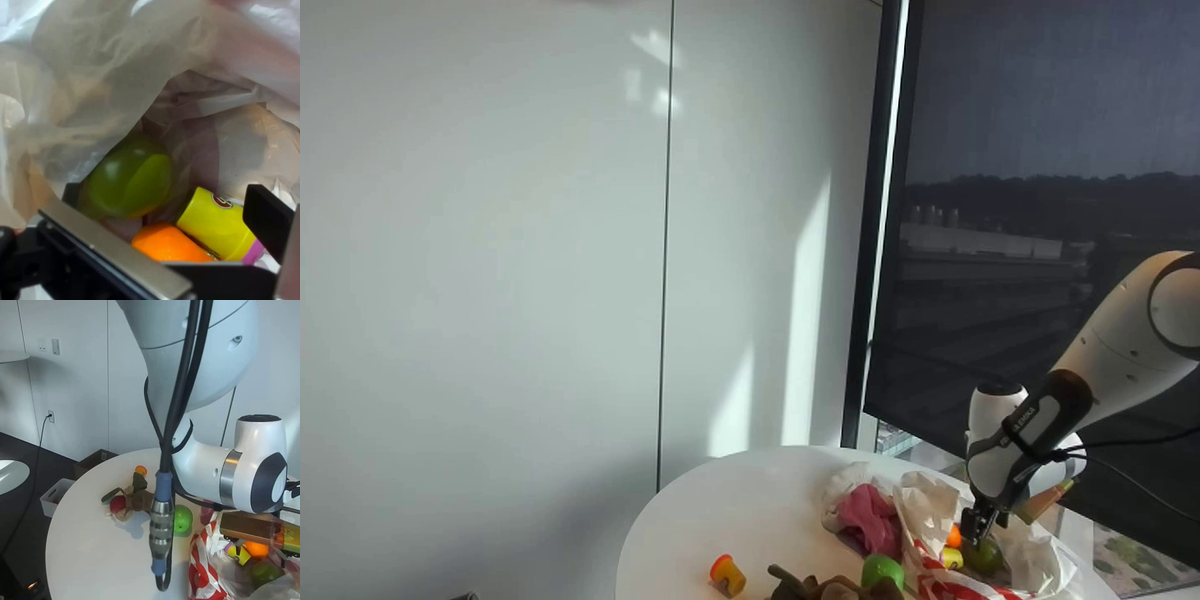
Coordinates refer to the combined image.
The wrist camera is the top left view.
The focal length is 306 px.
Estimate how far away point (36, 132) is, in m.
0.179
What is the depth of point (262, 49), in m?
0.158
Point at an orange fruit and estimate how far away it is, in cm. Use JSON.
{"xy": [166, 243], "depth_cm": 22.5}
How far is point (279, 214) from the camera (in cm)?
13.2
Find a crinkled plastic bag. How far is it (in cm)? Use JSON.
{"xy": [96, 84], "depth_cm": 16.3}
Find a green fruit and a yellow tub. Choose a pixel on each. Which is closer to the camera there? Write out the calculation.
Green fruit: at (129, 183), depth: about 20.1 cm
Yellow tub: at (208, 223), depth: about 22.7 cm
Compare the depths: 20.1 < 22.7
Closer to the camera: green fruit
